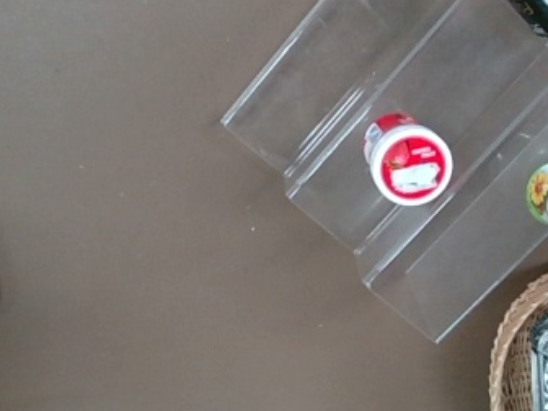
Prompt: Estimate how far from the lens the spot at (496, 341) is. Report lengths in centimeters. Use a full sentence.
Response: The spot at (496, 341) has a depth from the camera of 60.4 cm.

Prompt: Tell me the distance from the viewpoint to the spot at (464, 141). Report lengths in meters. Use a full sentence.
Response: The distance between the lens and the spot at (464, 141) is 0.585 m.

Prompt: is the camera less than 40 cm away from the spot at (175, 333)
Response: No

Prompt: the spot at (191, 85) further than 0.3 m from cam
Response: Yes

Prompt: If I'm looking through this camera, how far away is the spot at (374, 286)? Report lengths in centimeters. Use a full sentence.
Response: The distance from the camera to the spot at (374, 286) is 59.5 cm.

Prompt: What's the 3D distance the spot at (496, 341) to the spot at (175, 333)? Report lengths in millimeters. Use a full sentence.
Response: The direct distance between the spot at (496, 341) and the spot at (175, 333) works out to 311 mm.

